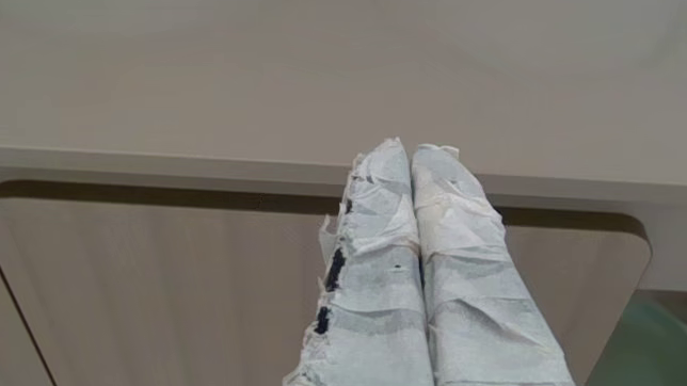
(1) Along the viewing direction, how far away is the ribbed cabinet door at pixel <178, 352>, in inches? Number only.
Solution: 19.5
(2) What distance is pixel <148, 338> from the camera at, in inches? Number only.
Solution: 19.1
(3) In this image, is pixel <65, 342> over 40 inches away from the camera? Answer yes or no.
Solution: No
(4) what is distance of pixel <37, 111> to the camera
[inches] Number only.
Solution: 16.1
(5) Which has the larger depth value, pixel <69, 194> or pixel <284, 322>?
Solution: pixel <284, 322>
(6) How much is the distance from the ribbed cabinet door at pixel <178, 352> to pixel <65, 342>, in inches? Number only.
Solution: 3.2
